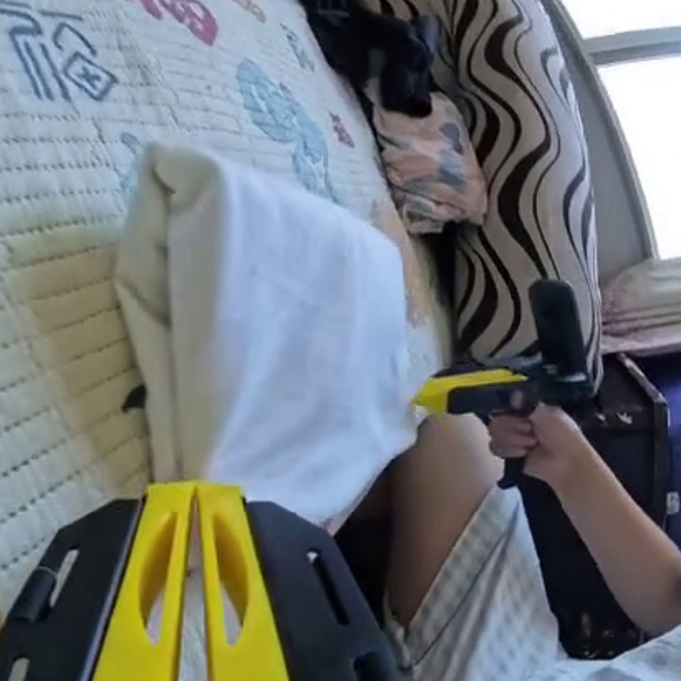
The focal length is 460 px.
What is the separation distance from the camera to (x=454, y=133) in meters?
0.749

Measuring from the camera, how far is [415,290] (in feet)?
2.021

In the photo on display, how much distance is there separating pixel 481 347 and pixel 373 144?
1.103 feet

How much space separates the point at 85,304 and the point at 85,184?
55 mm

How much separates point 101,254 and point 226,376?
73mm

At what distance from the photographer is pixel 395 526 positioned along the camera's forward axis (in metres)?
0.513

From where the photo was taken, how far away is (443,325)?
0.746 metres

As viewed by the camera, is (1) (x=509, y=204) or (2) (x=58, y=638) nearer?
(2) (x=58, y=638)

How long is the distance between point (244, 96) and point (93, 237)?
8.30 inches

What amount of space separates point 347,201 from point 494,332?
0.379 meters

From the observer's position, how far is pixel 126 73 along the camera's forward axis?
0.219 meters

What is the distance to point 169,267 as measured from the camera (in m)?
0.176

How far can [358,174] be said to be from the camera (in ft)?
1.738

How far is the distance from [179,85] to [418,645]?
18.40 inches

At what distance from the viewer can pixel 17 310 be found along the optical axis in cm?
13.2

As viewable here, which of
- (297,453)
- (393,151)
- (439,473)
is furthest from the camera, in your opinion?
(393,151)

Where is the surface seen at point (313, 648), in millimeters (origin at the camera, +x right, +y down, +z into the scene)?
(-2, 51, 67)

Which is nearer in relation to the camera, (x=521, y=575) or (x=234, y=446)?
(x=234, y=446)

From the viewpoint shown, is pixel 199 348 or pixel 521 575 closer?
pixel 199 348

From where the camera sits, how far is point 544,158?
759mm

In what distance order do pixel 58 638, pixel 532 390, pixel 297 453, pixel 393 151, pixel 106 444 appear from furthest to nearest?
pixel 393 151, pixel 532 390, pixel 297 453, pixel 106 444, pixel 58 638

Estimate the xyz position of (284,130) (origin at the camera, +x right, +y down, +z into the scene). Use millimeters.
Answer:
(-36, -174, 375)

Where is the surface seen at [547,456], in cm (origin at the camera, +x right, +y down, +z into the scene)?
(20.3, 9.7, 42.9)
